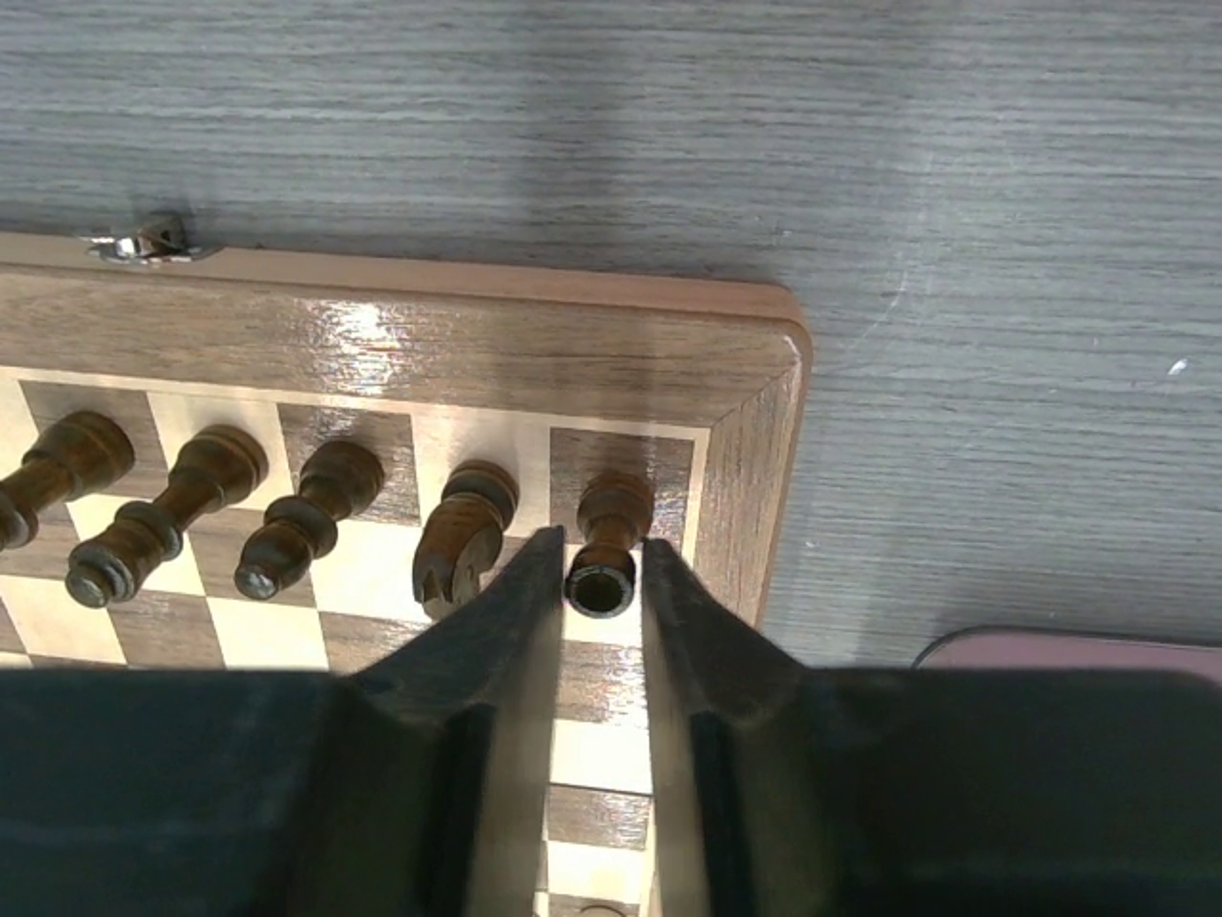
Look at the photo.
If the image were cropped to keep only x >= width / 2, would the dark pawn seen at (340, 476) be cut out?
A: no B: yes
B: yes
If the robot kept only the right half of the image, would the dark pawn still be visible?
A: no B: yes
A: no
